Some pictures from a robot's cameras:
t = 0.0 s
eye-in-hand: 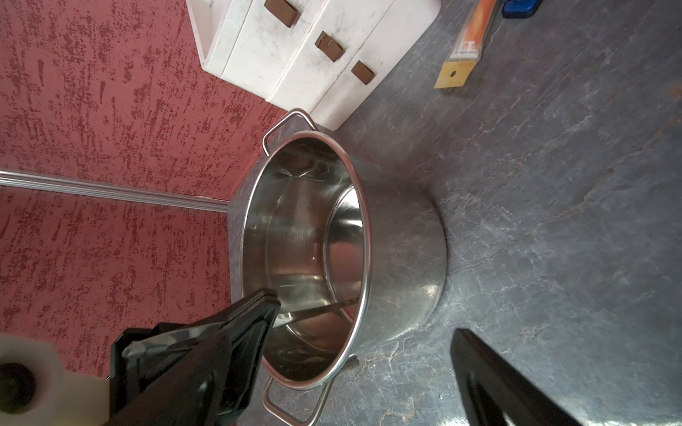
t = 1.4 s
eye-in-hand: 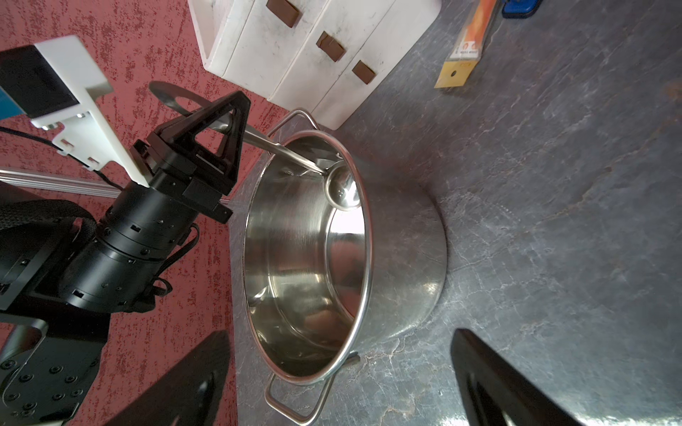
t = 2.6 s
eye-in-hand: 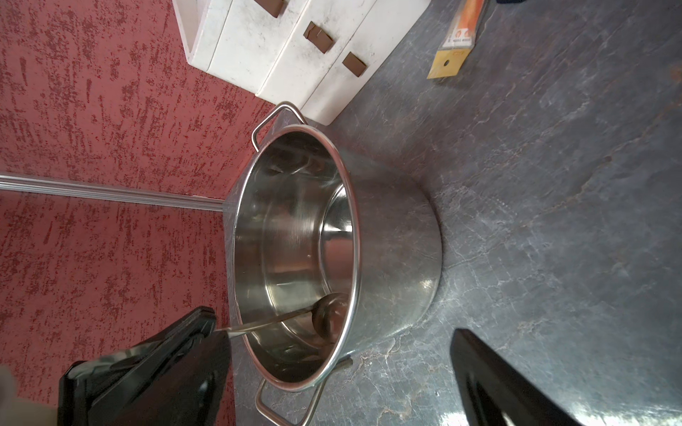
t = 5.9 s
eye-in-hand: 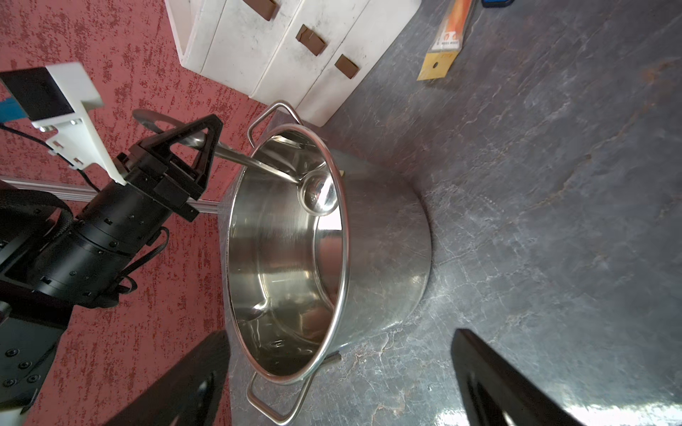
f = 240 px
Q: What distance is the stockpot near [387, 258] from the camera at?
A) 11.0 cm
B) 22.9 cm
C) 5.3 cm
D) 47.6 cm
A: B
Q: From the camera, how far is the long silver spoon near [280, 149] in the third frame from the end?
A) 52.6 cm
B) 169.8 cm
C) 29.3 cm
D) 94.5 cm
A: C
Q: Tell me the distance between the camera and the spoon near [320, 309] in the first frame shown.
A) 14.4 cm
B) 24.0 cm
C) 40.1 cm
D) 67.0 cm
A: C
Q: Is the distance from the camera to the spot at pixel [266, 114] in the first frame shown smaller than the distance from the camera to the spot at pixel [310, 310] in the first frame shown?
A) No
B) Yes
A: A
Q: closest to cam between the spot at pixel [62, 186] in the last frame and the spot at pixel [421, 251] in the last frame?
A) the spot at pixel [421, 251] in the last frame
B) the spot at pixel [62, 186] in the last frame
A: A
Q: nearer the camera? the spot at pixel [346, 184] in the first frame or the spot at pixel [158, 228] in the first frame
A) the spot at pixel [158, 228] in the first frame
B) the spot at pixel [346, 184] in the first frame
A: B
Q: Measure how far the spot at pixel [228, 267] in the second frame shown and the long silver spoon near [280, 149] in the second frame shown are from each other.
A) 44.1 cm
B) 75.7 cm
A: B
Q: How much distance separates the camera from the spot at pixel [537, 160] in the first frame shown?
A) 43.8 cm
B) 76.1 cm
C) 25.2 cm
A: C
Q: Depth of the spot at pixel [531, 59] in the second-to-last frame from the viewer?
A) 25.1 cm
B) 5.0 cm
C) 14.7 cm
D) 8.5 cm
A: A
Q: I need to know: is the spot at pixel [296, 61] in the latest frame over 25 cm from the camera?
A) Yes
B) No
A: A
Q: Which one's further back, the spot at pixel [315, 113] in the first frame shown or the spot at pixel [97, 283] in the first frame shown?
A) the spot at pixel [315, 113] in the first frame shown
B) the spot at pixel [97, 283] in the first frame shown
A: B
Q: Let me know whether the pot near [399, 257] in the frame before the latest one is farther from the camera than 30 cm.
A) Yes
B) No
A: B
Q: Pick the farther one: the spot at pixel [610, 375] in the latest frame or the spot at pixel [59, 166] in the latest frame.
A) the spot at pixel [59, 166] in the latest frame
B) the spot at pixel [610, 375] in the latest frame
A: A
